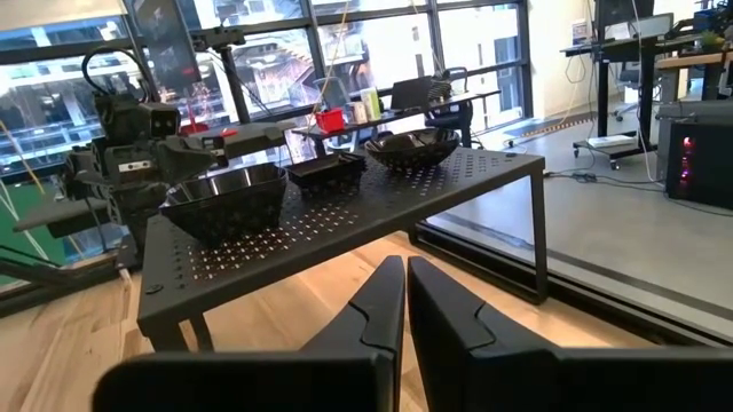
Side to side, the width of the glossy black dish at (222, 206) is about 78 mm.
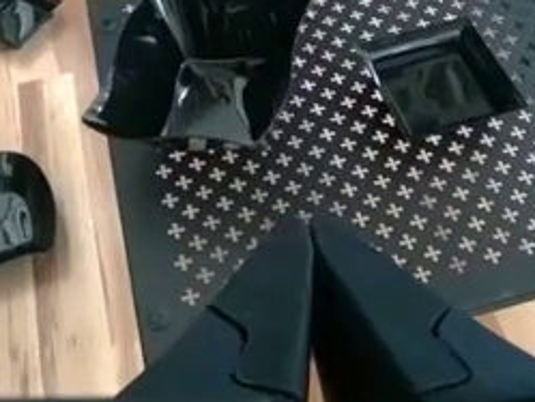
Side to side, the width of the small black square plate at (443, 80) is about 58 mm.
